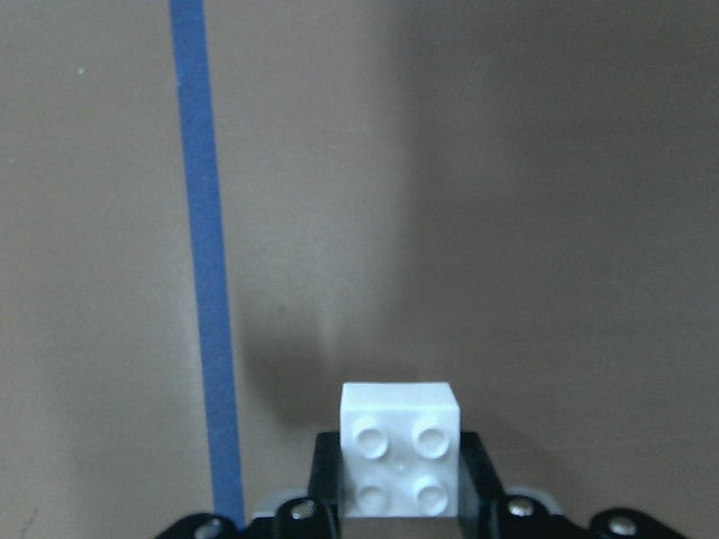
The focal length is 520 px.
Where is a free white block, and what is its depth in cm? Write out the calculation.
Pixel: (398, 427)
Endpoints: (342, 450), (458, 450)
Size in pixels = 458 − 342 = 116 px
True size ≈ 3.1 cm
Distance from the camera = focal length × true size / size in pixels = 520 × 3.1 / 116 = 13.9 cm
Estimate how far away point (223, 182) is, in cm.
16.8
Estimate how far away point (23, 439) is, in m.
0.180
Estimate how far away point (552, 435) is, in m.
0.175
